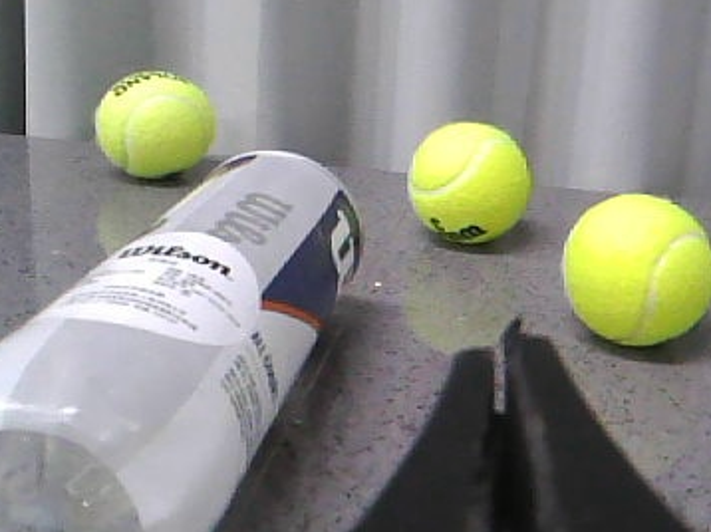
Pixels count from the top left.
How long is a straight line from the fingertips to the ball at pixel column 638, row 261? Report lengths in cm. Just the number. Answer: 29.5
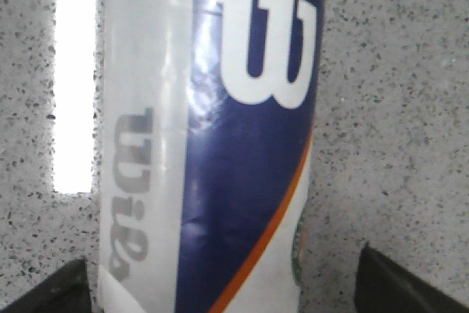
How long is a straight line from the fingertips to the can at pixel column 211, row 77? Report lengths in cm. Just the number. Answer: 6.4
